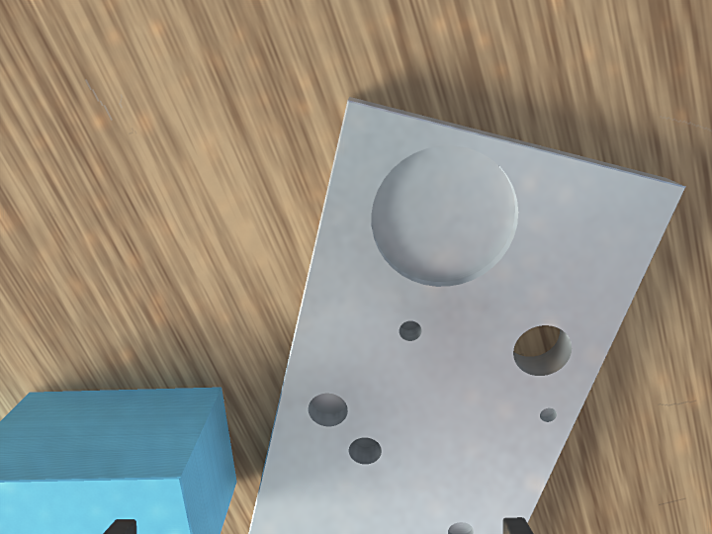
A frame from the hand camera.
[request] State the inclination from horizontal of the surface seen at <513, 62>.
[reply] 0 deg
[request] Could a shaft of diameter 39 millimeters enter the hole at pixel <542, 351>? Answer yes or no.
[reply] no
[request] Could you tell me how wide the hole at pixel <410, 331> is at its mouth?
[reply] 9 millimeters
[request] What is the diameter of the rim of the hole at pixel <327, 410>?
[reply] 16 millimeters
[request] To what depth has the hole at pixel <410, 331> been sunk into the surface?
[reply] 9 millimeters
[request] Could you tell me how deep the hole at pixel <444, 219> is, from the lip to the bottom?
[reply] 5 millimeters
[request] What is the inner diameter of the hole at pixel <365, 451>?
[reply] 14 millimeters
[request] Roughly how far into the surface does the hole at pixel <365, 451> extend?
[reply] 11 millimeters
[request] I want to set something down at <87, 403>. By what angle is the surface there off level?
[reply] 90 deg
